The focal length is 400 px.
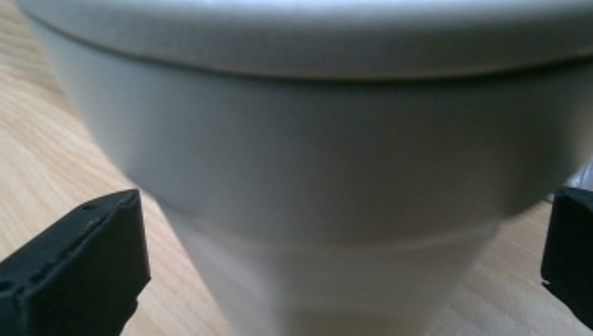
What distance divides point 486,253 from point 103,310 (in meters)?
0.151

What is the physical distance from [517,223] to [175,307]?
150mm

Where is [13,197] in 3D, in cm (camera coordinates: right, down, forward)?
(-13.9, 1.5, 20.0)

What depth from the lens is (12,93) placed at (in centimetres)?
26.3

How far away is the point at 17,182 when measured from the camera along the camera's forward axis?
0.681 ft

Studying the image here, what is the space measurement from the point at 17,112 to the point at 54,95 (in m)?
0.023

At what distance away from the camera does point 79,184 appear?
0.204 m

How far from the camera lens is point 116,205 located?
0.240 feet

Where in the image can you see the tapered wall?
(324, 227)

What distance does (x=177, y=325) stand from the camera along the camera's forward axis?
152 mm

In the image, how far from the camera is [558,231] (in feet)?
0.250

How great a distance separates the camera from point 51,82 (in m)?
0.269

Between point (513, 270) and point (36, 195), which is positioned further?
point (36, 195)

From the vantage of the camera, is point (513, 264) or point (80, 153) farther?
point (80, 153)

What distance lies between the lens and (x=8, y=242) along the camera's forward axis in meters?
0.182

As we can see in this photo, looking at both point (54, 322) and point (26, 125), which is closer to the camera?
point (54, 322)

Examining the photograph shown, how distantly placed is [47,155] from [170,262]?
4.19 inches

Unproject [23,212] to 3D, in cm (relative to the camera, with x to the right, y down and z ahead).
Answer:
(-13.0, 2.1, 19.4)
